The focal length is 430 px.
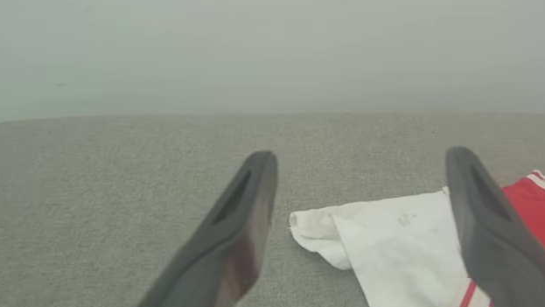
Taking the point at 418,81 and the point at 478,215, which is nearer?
the point at 478,215

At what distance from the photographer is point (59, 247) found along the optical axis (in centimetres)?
31.7

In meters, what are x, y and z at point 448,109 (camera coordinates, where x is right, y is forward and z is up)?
(0.280, 0.650, 0.070)

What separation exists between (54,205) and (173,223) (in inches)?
3.61

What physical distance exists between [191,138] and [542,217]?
0.312 meters

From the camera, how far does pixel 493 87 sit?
621mm

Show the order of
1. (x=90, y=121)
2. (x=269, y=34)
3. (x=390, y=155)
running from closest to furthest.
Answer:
1. (x=390, y=155)
2. (x=90, y=121)
3. (x=269, y=34)

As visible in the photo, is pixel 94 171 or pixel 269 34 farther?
pixel 269 34

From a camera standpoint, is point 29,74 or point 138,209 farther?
point 29,74

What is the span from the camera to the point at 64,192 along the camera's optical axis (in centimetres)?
36.7

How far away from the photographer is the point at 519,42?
0.577 meters

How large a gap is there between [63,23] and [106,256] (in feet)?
1.388

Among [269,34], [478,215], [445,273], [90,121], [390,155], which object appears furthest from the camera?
[269,34]

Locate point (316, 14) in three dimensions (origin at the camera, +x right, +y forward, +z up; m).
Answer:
(0.058, 0.581, 0.190)

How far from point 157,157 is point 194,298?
33.9cm

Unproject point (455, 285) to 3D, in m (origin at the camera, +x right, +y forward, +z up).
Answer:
(0.105, 0.238, -0.079)

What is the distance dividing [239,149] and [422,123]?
18.8 cm

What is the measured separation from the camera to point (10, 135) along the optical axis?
0.459m

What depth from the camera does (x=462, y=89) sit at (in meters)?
0.629

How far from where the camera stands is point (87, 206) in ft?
1.147

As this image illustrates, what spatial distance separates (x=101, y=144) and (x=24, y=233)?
114 millimetres

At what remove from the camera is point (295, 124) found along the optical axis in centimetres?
44.6

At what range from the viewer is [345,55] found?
0.611 metres
